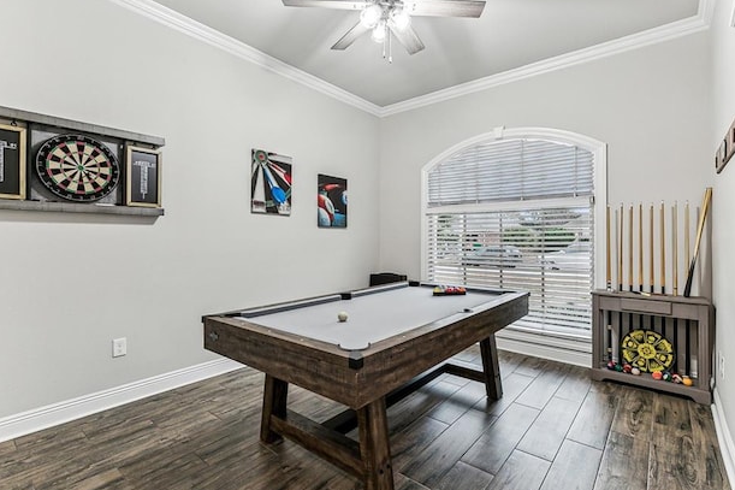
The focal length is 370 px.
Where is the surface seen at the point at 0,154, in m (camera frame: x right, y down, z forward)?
(-2.11, -0.52, 2.17)

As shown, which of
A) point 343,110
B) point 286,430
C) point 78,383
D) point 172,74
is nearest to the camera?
point 286,430

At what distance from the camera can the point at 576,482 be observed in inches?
69.7

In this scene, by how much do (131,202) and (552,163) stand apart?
12.1 ft

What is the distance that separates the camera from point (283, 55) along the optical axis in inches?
140

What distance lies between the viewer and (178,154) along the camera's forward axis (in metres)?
2.99

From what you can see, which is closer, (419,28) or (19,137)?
(19,137)

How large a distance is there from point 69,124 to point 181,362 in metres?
1.88

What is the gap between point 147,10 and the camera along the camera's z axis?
110 inches

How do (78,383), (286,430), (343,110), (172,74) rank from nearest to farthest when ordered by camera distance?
(286,430)
(78,383)
(172,74)
(343,110)

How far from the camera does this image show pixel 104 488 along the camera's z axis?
70.0 inches

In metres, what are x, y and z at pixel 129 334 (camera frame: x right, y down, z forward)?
(-1.74, 0.65, 2.74)

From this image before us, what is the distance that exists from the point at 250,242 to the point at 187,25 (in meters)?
1.84

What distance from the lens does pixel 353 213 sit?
15.1ft

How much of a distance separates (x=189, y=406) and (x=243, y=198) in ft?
5.82

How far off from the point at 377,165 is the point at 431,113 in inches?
38.0

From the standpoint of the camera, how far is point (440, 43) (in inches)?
128

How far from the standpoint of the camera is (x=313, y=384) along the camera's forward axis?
56.4 inches

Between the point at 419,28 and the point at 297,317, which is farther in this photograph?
the point at 419,28

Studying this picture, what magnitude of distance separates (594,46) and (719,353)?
8.71 ft

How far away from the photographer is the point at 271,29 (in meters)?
3.10

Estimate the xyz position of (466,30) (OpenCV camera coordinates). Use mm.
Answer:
(820, -1776, 3049)

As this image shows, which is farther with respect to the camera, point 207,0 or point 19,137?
point 207,0
